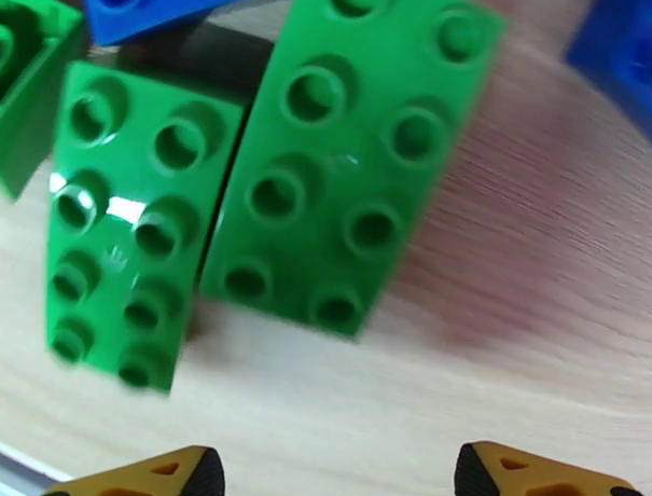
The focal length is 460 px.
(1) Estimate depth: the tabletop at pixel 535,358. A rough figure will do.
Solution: about 12 cm
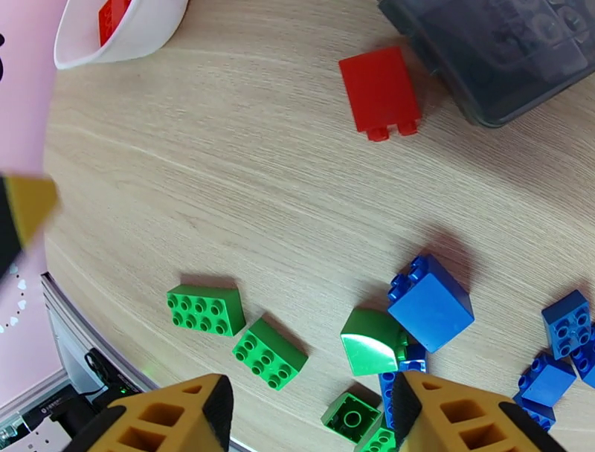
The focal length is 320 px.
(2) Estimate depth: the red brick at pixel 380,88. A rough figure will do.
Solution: about 13 cm
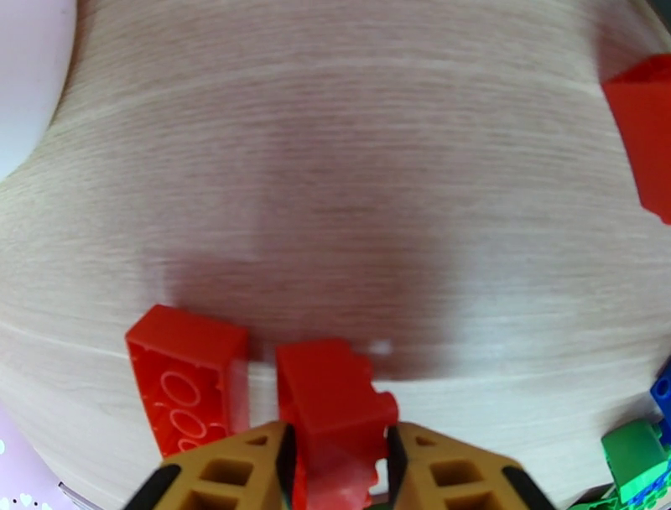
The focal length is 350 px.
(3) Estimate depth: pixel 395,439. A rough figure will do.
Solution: about 8 cm
